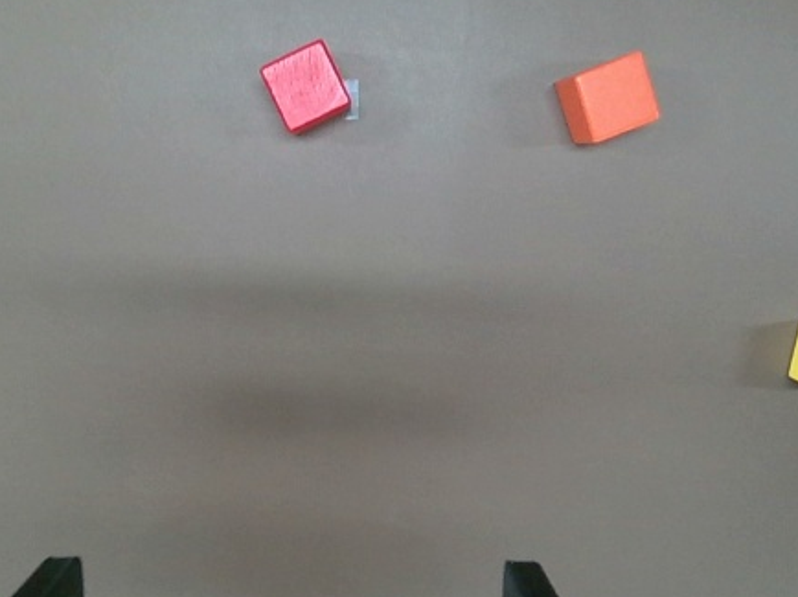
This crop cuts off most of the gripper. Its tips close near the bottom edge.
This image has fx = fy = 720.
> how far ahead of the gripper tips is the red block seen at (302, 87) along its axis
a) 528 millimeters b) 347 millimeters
b
